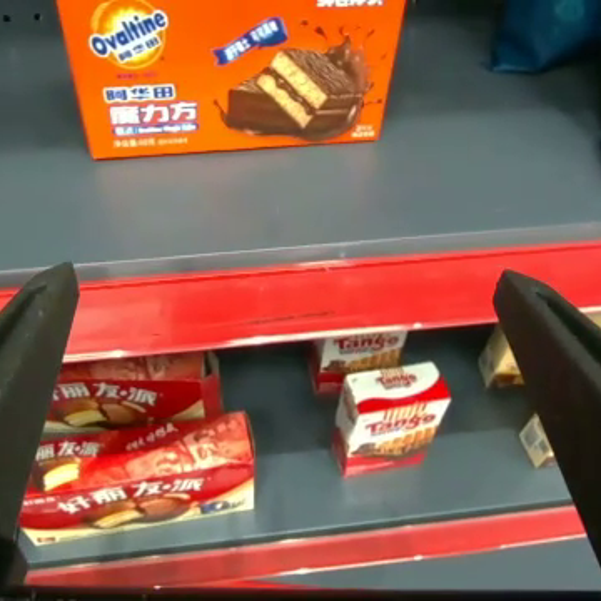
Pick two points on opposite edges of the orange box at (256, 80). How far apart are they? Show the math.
Real size ~ 17.4 cm
Edge pixels: (74, 80), (389, 80)
Apparent size = 389 - 74 = 315 px
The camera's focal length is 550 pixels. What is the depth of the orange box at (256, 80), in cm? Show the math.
Depth = focal length * real size / apparent size = 550 * 17.4 / 315 = 30.4 cm
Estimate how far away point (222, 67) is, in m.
0.296
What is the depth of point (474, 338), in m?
0.735
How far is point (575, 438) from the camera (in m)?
0.094
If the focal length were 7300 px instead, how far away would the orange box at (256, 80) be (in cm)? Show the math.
Depth = focal length * real size / apparent size = 7300 * 17.4 / 315 = 403.2 cm
